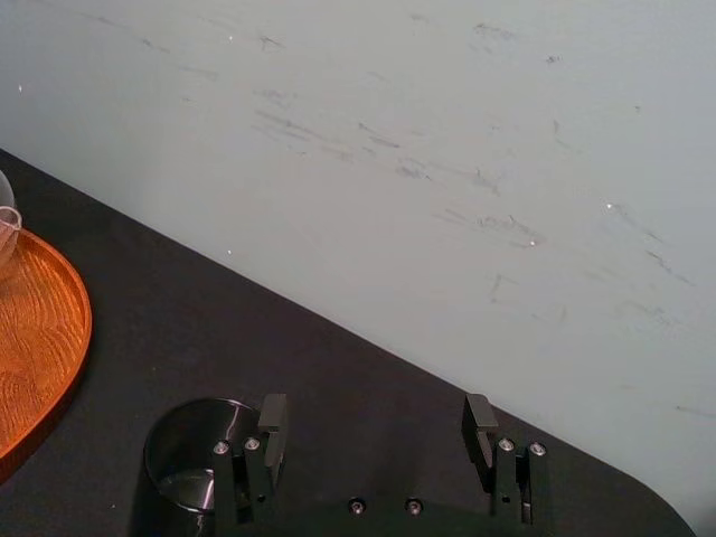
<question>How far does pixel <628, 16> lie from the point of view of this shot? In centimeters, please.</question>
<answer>29.1 centimeters from the camera.</answer>
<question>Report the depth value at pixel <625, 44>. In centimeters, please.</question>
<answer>29.7 centimeters.</answer>
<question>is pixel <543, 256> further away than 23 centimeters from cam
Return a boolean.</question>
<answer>True</answer>
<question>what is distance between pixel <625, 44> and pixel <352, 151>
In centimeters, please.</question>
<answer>I'd say 21.2 centimeters.</answer>
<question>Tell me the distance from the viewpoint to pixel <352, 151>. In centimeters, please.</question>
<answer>I'd estimate 38.4 centimeters.</answer>
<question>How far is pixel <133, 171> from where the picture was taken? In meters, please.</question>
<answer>Estimated at 0.462 meters.</answer>
